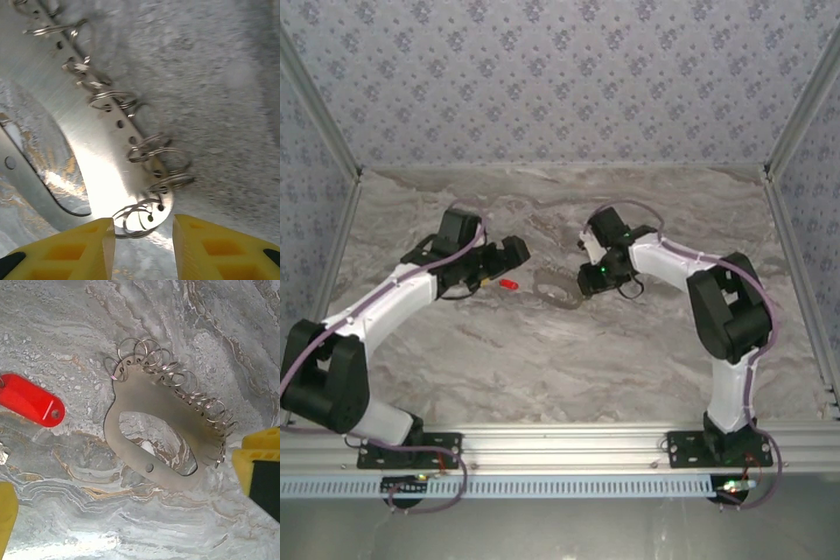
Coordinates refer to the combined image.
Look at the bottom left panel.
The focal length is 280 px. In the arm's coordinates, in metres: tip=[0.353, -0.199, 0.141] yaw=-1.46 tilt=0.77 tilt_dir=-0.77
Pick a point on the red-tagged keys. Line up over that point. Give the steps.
Red-tagged keys: pixel (9, 399)
Going straight down, the gripper lands at: (45, 444)
Error right in the picture ~ -0.024 m
Error up in the picture ~ 0.032 m
Picture right, in the arm's axes = (cos(yaw), sin(yaw)) = (cos(-1.46), sin(-1.46)) = (0.111, -0.994)
Picture up, in the arm's axes = (-sin(yaw), cos(yaw)) = (0.994, 0.111)
Move = error right * picture right + error up * picture up = -0.024 * (0.111, -0.994) + 0.032 * (0.994, 0.111) = (0.029, 0.027) m
New position = tip + move = (0.353, -0.199) + (0.029, 0.027) = (0.382, -0.172) m
Length of the move = sqrt(0.029**2 + 0.027**2) = 0.040 m
Lined up before moving (within 0.02 m)? 0.040 >= 0.02, so no
